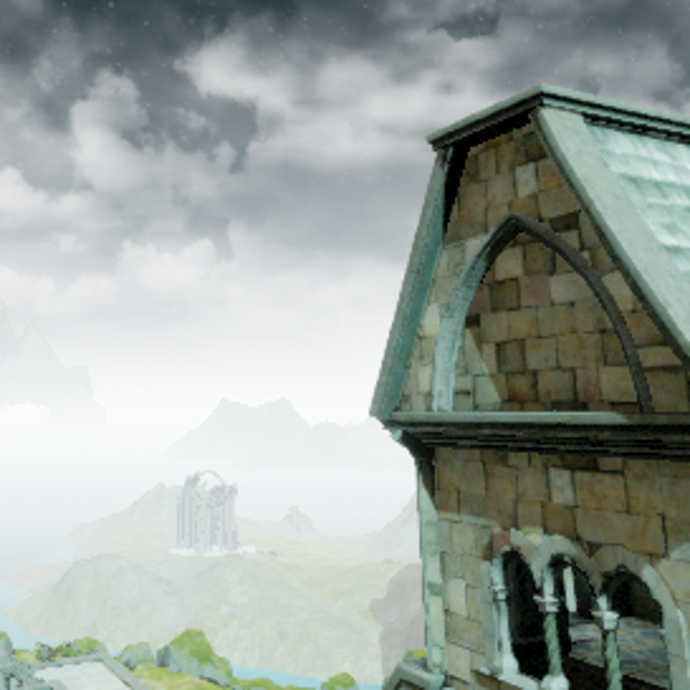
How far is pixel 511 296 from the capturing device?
1275 centimetres

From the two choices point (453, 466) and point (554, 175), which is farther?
point (453, 466)

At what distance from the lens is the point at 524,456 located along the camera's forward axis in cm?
1268

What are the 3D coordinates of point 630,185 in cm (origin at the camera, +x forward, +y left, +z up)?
(1145, -385, 229)

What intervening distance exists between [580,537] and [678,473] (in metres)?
1.82

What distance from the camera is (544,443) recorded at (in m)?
12.1

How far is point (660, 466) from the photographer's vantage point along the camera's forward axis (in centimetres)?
1085

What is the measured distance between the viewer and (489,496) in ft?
43.6

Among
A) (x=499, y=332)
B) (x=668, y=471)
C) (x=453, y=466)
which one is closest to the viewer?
(x=668, y=471)

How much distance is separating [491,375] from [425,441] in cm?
185

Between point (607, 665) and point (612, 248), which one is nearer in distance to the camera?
point (612, 248)

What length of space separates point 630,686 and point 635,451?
523 centimetres

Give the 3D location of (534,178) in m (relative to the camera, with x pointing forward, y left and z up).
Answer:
(11.91, -2.69, 2.51)

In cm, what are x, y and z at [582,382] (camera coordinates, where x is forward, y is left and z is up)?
(1173, -314, -37)

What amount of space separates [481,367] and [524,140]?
3612 millimetres

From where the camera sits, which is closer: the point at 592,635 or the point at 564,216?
the point at 564,216

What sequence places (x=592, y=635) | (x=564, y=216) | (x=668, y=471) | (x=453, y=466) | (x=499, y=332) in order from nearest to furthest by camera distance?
(x=668, y=471) → (x=564, y=216) → (x=499, y=332) → (x=453, y=466) → (x=592, y=635)

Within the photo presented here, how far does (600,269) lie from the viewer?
11.0m

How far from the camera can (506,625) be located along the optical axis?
13.2 metres

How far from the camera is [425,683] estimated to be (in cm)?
1408

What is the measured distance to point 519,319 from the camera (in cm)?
1264

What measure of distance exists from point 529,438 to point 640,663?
5343 mm

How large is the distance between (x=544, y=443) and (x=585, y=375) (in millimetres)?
1158
